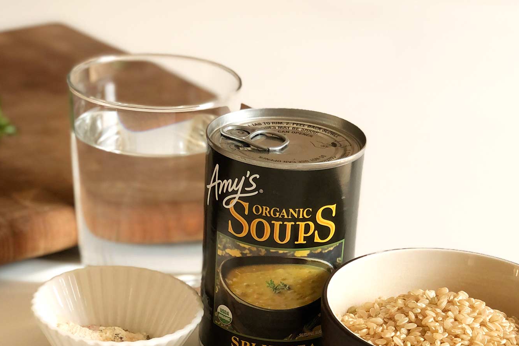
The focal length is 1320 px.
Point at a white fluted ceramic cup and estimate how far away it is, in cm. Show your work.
Position in the image: (122, 311)
Edge pixels: (34, 316), (197, 324)
Size in the image = √((197 - 34)² + (324 - 316)²) = 163 px
Physical size ≈ 7.9 cm
Depth = focal length · physical size / size in the image = 1320 · 7.9 / 163 = 64.0 cm
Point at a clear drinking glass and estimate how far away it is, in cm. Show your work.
Position in the image: (145, 156)
Edge pixels: (135, 263), (153, 55)
Size in the image = √((153 - 135)² + (263 - 55)²) = 209 px
Physical size ≈ 11.4 cm
Depth = focal length · physical size / size in the image = 1320 · 11.4 / 209 = 72.0 cm
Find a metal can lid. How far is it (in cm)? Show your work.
Position in the image: (286, 138)
Edge pixels: (206, 133), (364, 143)
Size in the image = √((364 - 206)² + (143 - 133)²) = 158 px
Physical size ≈ 7.3 cm
Depth = focal length · physical size / size in the image = 1320 · 7.3 / 158 = 61.0 cm
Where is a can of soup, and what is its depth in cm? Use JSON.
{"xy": [275, 235], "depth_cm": 59.7}
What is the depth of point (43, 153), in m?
0.811
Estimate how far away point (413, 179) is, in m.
0.858
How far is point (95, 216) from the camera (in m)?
0.710
